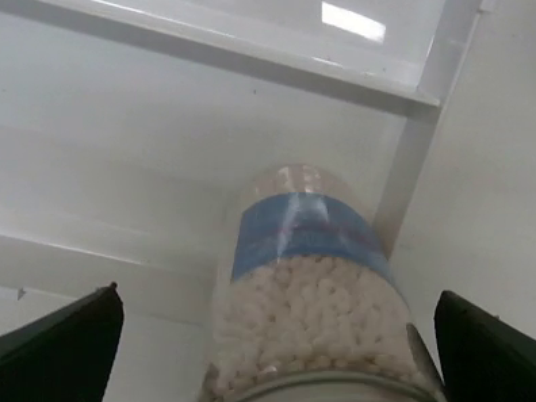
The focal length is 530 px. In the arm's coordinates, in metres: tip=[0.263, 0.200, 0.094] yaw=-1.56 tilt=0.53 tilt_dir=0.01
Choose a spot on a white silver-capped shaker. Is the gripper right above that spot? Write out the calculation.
White silver-capped shaker: pixel (311, 344)
Spot straight below the gripper: (277, 302)
Gap right in the picture: about 0.008 m
Gap up in the picture: about 0.017 m (as if seen from straight overhead; perspective puts the point's pixel below the landing spot)
Picture right, in the arm's axes = (cos(yaw), sin(yaw)) = (cos(-1.56), sin(-1.56)) = (0.011, -1.000)
Picture up, in the arm's axes = (-sin(yaw), cos(yaw)) = (1.000, 0.011)
Move = gap right * picture right + gap up * picture up = 0.008 * (0.011, -1.000) + 0.017 * (1.000, 0.011) = (0.017, -0.008) m
Target = tip + move = (0.263, 0.200) + (0.017, -0.008) = (0.280, 0.192) m
Distance to move = sqrt(0.017^2 + (-0.008)^2) = 0.019 m
Lined up (within 0.02 m)? 0.019 < 0.02, so yes
